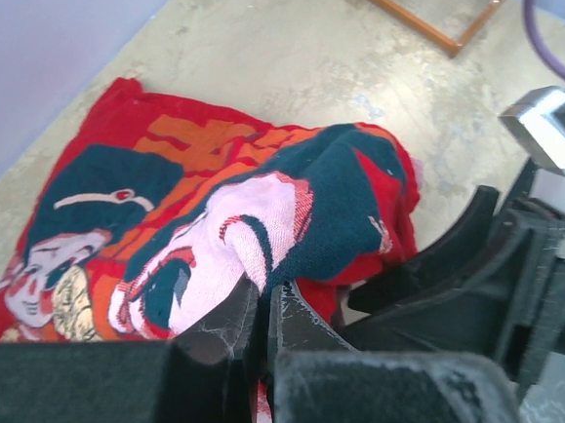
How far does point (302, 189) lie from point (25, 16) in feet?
1.951

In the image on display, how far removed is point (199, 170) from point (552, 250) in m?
0.446

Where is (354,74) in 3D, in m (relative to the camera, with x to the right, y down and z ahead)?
(0.127, -0.240, 0.661)

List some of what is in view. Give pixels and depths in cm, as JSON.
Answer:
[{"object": "wall", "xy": [52, 31], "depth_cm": 58.2}]

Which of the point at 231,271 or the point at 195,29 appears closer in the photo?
the point at 231,271

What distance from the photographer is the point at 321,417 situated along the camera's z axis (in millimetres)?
29

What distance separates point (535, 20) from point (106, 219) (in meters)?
0.802

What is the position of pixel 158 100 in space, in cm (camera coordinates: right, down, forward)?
(-19.9, -17.8, 61.1)

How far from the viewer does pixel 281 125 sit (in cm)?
64.1

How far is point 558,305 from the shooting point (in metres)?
0.167

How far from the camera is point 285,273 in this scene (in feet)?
0.455

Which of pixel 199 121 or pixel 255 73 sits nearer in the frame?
pixel 199 121

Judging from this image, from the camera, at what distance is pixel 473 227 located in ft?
0.763

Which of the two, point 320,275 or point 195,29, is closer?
point 320,275

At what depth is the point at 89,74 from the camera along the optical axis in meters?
0.678

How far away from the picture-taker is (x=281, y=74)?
668mm

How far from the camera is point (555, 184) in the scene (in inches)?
7.51

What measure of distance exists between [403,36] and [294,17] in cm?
20.4
